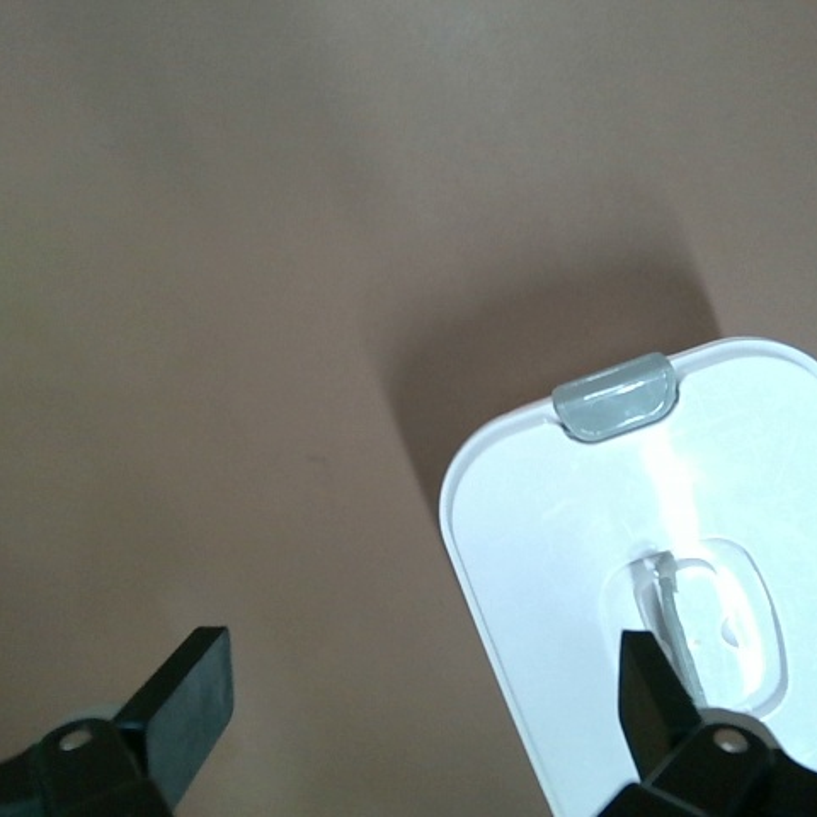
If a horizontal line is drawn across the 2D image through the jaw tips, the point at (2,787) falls below it.
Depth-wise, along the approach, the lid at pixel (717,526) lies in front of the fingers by 210 mm.
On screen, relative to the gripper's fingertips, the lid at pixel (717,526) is higher.
